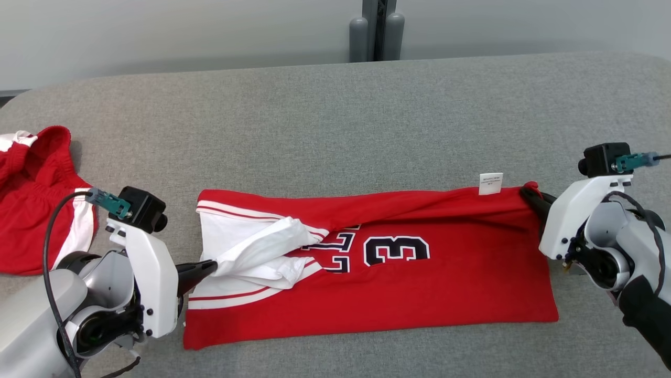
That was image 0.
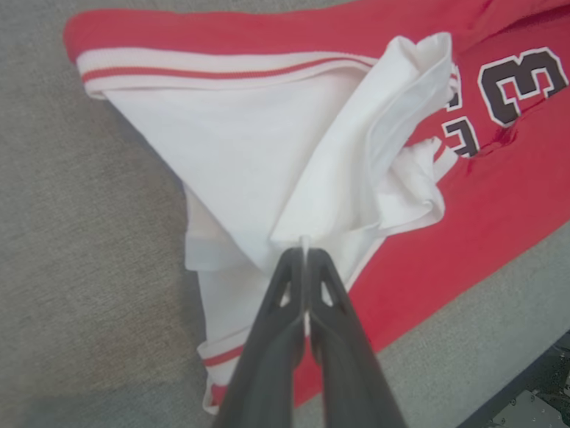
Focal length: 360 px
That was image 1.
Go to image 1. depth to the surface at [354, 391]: 62 mm
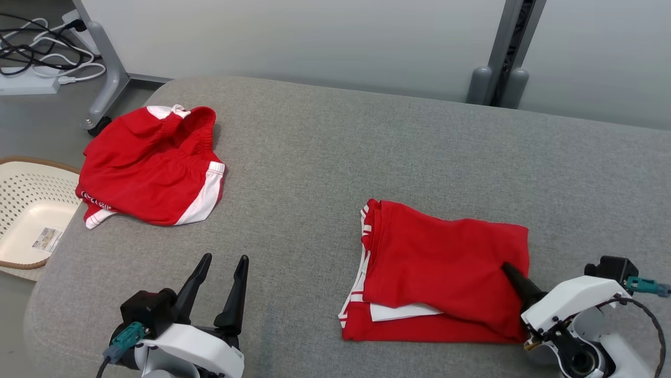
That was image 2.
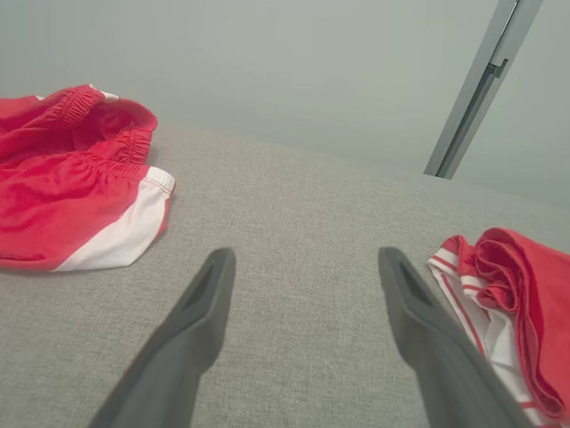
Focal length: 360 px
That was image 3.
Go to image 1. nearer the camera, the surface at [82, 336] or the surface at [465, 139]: the surface at [82, 336]
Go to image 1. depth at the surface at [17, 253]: 147 mm
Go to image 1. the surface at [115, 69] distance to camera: 126 mm
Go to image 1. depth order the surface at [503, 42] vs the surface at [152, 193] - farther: the surface at [503, 42]
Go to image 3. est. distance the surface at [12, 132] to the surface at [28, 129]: 12 mm
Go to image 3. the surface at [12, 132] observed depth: 295 mm
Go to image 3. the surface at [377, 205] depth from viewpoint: 362 mm
